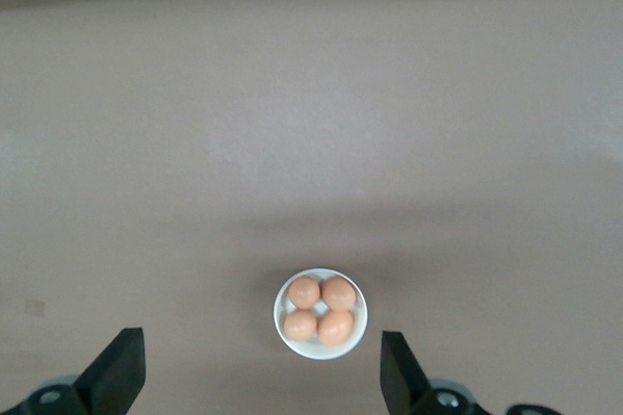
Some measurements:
The gap from the gripper tips to the bowl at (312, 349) is around 16 in.
The gap from the gripper tips to the brown egg at (335, 327) is around 15 in.
